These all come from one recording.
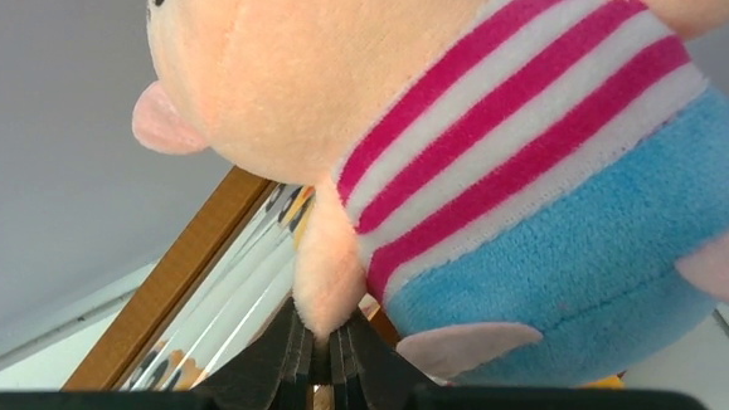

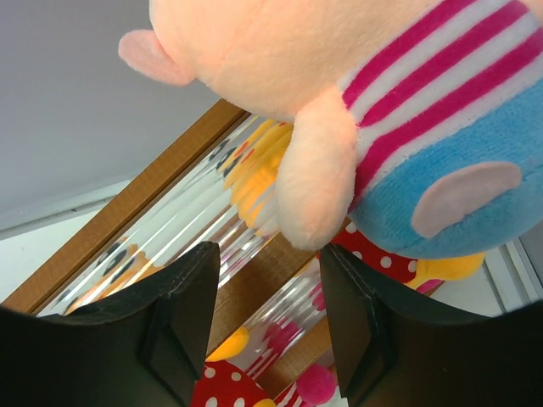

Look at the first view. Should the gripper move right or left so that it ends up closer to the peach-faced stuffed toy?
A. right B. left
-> A
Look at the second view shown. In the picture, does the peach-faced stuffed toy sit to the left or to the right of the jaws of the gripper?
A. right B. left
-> A
